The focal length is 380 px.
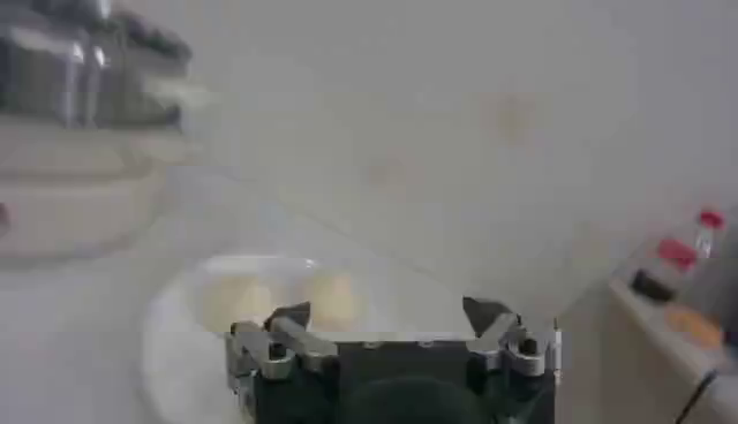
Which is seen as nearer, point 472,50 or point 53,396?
point 53,396

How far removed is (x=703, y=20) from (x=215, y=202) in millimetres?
776

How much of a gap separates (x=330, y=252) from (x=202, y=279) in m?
0.252

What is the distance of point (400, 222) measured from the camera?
0.690 m

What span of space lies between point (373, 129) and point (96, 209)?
40.9 centimetres

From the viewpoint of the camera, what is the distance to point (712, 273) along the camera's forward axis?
0.628m

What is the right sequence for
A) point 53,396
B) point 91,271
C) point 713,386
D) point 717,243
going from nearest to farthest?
point 53,396
point 91,271
point 713,386
point 717,243

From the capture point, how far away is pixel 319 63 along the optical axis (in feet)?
2.017

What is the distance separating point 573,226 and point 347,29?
1.662 ft

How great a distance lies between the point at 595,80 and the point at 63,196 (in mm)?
708

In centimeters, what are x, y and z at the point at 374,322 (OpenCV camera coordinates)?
(0.3, 14.4, 51.9)

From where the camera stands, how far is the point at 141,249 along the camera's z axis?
1.423ft

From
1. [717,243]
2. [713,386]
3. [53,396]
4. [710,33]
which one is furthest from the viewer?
[717,243]

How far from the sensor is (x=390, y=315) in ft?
1.821

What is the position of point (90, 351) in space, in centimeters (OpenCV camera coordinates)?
(-23.0, 11.0, 30.3)

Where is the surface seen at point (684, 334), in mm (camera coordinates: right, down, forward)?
(453, 170, 538)

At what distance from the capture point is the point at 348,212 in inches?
27.33

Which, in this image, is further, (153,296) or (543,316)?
(543,316)

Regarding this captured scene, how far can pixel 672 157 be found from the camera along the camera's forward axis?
60.1 centimetres

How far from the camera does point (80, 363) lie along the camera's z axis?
29.1cm

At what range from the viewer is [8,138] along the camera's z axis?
32.0 centimetres

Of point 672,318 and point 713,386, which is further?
point 672,318

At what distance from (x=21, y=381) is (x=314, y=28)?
0.559 m
